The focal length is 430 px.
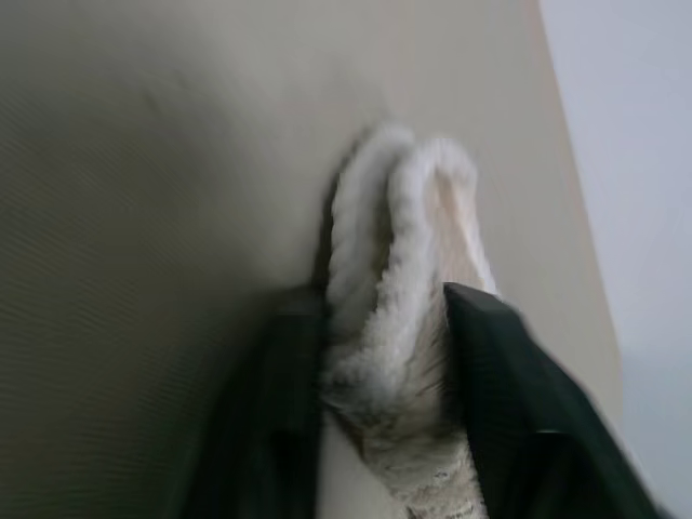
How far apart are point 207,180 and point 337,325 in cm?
3.7

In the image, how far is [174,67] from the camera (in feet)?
0.252

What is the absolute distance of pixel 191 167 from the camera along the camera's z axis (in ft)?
0.255

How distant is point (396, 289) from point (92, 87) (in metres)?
0.061

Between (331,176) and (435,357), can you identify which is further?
(331,176)

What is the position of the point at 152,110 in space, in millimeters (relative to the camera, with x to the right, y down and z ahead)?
(-34, -26, 73)

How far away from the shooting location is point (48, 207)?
0.061 meters

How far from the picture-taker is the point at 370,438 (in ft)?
0.268

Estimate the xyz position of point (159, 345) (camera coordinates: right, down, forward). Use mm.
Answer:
(-31, 14, 71)

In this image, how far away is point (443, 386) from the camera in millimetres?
76

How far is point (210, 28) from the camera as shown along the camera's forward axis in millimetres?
83

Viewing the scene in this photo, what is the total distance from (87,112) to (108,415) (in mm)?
47

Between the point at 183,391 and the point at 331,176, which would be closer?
the point at 183,391

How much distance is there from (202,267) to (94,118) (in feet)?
0.097

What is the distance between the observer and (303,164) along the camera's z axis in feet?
0.319

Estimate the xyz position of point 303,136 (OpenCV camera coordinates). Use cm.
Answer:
(-1.0, -2.9, 9.9)

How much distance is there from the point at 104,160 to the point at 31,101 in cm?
1.2

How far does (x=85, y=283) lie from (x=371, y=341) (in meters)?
0.047

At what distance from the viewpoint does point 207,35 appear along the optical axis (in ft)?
0.271

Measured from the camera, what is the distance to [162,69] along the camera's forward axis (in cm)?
7.5

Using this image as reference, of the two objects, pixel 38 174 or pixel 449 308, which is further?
pixel 449 308
